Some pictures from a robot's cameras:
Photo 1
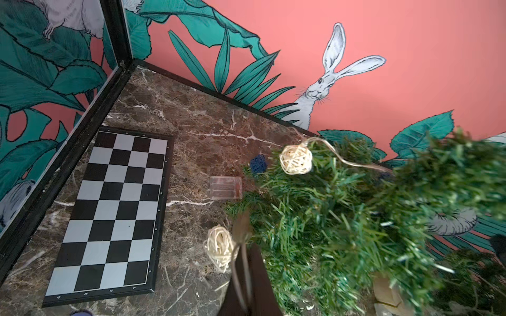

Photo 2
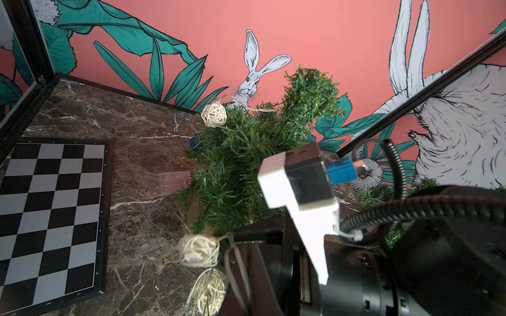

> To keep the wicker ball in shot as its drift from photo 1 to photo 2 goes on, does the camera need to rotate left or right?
left
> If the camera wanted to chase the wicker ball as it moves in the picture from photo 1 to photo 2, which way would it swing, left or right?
left
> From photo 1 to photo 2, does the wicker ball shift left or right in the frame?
left
